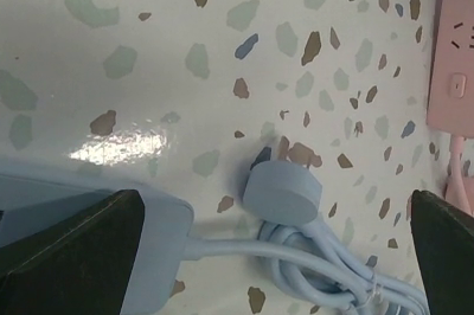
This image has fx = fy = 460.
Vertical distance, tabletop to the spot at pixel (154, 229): 23 millimeters
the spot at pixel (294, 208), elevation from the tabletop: 27 millimeters
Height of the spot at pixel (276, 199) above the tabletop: 22 millimeters
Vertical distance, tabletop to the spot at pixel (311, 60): 0 millimeters
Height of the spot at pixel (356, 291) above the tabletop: 30 millimeters
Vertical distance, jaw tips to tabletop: 66 millimeters
